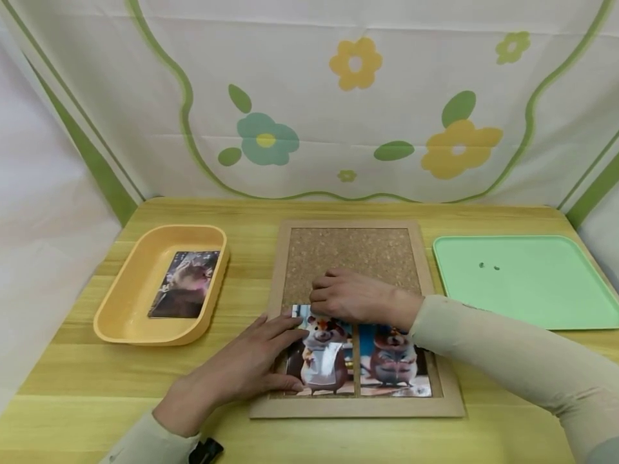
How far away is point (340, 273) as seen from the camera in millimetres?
482

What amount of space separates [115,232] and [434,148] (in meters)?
0.686

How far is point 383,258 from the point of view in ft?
1.924

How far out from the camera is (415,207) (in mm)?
677

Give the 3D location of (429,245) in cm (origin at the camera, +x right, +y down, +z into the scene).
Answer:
(25.2, 3.1, 60.5)

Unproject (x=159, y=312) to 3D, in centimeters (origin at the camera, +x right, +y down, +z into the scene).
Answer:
(-25.9, 15.4, 54.8)

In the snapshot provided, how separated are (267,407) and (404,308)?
251mm

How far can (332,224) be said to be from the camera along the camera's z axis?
0.652 m

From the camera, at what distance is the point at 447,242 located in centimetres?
60.6

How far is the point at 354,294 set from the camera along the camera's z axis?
0.435 metres

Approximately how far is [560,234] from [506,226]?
0.369 ft

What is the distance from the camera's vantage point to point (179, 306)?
1.818 feet

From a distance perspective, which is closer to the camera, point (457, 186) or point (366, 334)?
point (366, 334)

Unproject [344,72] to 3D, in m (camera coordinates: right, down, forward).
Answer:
(0.055, -0.279, 0.470)

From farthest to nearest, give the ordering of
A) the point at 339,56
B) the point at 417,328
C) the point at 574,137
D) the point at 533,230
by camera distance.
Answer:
the point at 533,230, the point at 574,137, the point at 339,56, the point at 417,328

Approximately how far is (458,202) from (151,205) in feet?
2.419

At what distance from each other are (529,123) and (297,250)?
518mm

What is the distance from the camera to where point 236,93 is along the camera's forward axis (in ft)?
1.744

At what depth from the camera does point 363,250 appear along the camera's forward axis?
602 millimetres

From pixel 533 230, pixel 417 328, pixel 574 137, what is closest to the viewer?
pixel 417 328

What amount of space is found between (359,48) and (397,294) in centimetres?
40.7

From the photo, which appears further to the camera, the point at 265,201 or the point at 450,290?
the point at 265,201

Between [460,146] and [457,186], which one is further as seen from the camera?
[457,186]
